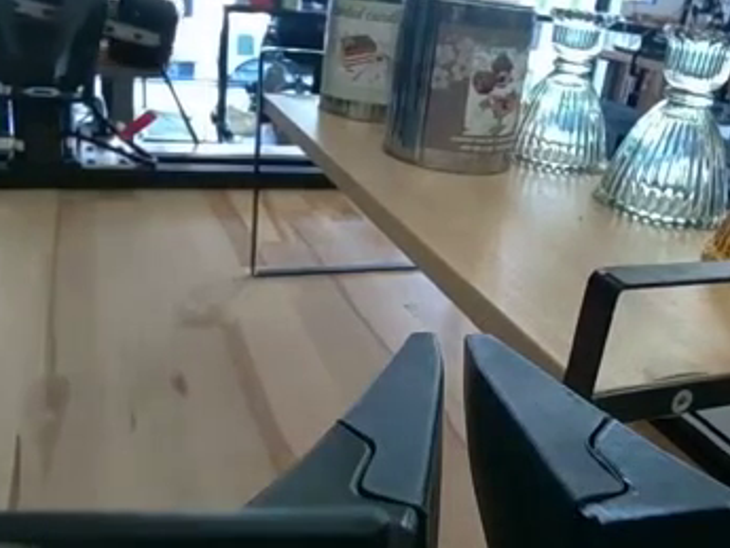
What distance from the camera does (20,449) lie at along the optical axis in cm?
35.2

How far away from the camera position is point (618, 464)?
6.4 cm

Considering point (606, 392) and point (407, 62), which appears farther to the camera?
point (407, 62)

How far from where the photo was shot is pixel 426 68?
1.187 ft

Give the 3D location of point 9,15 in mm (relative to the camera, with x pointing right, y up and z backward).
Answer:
(-249, 182, -490)

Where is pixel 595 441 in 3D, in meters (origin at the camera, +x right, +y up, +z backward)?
(0.023, -0.017, -0.069)

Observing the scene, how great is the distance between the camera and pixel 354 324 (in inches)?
20.13

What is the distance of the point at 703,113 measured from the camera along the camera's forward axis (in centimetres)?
33.1

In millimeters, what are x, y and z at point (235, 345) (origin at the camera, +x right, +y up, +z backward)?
(-85, -48, -465)

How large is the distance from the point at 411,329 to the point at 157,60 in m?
0.286

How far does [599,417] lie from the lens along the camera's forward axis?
0.245 ft

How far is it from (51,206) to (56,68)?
7.30 inches

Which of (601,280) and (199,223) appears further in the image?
(199,223)

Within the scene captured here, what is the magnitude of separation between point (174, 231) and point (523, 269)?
443mm

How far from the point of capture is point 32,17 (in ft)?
1.628

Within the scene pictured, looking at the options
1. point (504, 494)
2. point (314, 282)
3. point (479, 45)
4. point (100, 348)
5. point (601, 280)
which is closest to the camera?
point (504, 494)

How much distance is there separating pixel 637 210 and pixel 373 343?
0.709 feet

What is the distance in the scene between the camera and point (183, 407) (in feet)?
1.308

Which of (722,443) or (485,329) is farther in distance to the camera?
(722,443)

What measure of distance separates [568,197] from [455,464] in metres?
0.158

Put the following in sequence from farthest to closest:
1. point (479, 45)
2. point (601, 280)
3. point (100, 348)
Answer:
point (100, 348) → point (479, 45) → point (601, 280)

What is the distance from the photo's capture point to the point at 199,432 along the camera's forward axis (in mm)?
381
